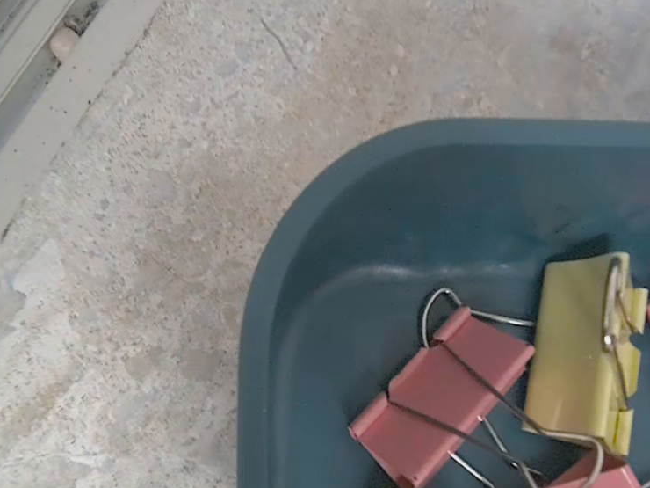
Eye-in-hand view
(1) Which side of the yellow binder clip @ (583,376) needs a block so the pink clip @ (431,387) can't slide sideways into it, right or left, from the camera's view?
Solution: left
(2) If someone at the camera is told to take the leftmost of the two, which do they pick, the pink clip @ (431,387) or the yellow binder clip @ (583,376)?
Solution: the pink clip
